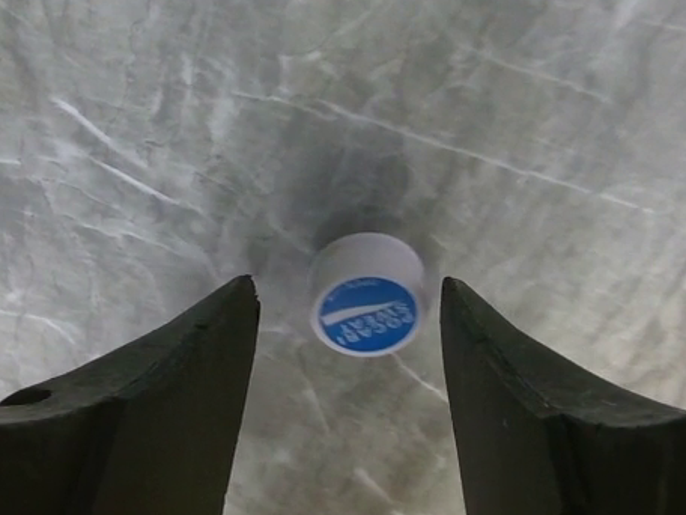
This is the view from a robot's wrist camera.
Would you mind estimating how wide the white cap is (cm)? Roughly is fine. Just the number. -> 3
